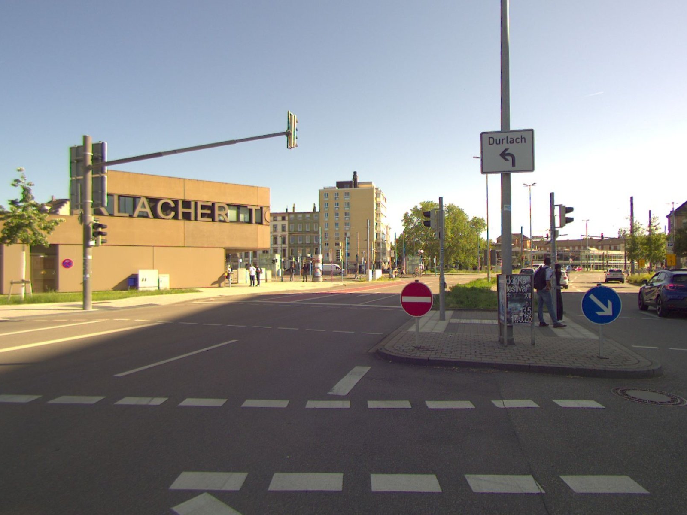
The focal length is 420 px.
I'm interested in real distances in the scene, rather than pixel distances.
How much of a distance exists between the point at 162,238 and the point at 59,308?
1513 cm

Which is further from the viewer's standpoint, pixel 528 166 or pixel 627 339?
pixel 627 339

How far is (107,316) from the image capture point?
12.0 meters

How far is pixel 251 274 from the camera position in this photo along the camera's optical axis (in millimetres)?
34566

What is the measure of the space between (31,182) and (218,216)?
13.1m

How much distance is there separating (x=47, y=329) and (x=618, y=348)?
1132 centimetres

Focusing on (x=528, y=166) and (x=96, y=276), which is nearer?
(x=528, y=166)

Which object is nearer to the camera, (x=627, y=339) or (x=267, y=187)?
(x=627, y=339)

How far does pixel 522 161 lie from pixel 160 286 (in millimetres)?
21265

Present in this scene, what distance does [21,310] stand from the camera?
14.2 metres

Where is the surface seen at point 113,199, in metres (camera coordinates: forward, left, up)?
(28.13, 14.81, 3.58)

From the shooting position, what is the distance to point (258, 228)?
33.4 metres

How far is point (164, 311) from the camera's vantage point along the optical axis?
13.1 meters

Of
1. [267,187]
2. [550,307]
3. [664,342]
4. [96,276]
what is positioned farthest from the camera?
[267,187]

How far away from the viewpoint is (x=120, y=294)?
815 inches

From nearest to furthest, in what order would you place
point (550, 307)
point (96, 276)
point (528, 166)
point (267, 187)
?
point (528, 166) → point (550, 307) → point (96, 276) → point (267, 187)

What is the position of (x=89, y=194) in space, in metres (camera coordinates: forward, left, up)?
(16.55, 9.57, 2.28)

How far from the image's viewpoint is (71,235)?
26840mm

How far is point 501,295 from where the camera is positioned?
7506mm

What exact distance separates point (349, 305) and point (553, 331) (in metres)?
7.79

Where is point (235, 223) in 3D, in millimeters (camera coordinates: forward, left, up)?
(32474, 8091, 2456)

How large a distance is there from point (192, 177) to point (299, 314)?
21772 mm

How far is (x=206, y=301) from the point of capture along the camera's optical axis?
17.5 metres
